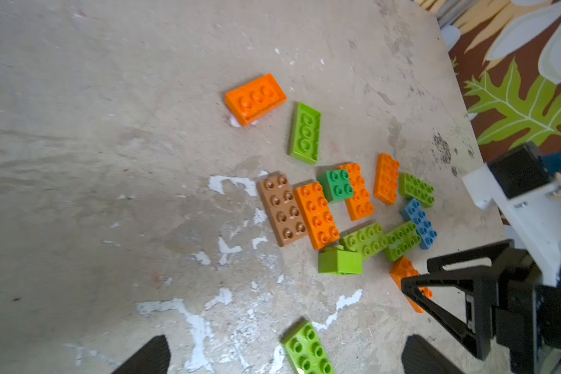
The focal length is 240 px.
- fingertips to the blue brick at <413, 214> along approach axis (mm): 241
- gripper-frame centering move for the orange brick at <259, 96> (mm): 30 left, 75 up
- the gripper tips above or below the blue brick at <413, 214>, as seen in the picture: below
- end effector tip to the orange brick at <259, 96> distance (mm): 229
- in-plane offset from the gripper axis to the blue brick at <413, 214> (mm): 175 right, 68 down
